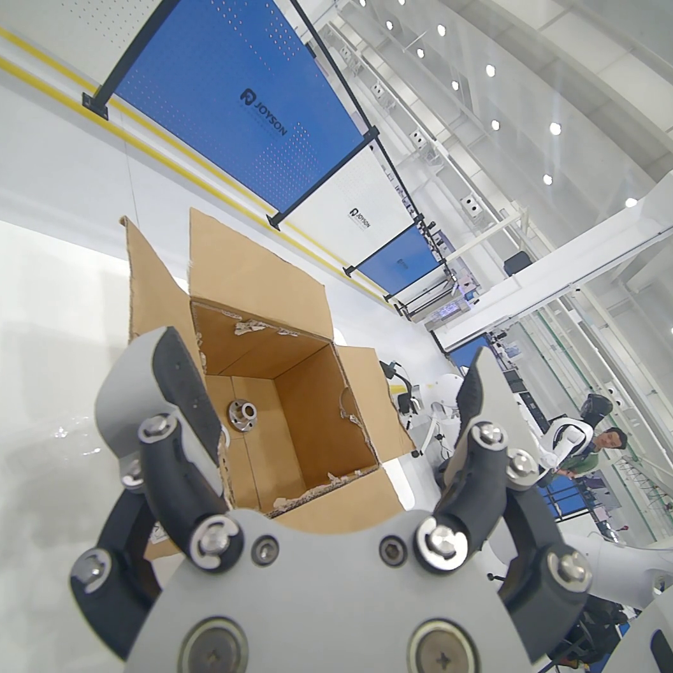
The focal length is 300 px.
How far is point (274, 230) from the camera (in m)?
2.768
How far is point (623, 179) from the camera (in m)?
4.342
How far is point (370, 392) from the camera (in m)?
0.583
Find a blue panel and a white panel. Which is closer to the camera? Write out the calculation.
Blue panel: pixel (234, 109), depth ~ 186.0 cm
White panel: pixel (354, 209), depth ~ 297.0 cm
Depths: 186.0 < 297.0
Answer: blue panel
